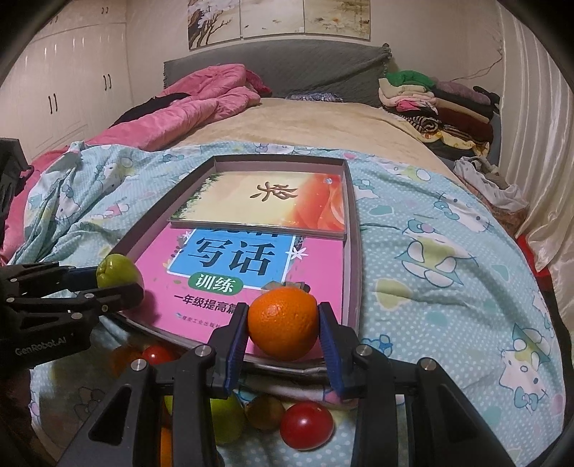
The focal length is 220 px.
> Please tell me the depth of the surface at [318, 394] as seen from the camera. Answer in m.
~0.106 m
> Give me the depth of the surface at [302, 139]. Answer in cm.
~50.2 cm
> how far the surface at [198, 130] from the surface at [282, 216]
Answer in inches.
~26.8 in
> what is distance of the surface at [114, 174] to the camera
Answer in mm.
~347 mm
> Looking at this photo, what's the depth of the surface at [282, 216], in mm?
~230 mm
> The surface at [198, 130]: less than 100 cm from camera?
yep
